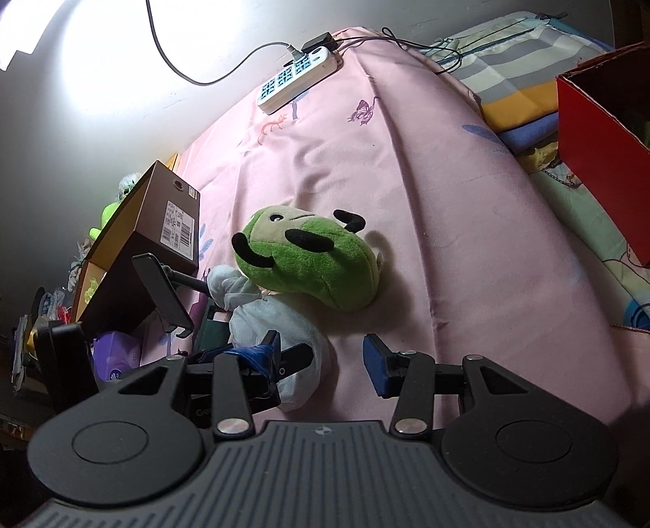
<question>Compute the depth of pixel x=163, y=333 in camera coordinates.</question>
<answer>40.2 cm or so.</answer>
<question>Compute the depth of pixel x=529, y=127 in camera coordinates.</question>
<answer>31.6 cm or so.</answer>
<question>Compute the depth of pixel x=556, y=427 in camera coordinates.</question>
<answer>4.5 cm or so.</answer>
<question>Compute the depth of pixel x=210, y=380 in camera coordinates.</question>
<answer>8.3 cm or so.</answer>
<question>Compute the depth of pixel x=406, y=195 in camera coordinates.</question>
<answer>24.9 cm or so.</answer>
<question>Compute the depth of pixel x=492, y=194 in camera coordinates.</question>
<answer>21.2 cm or so.</answer>
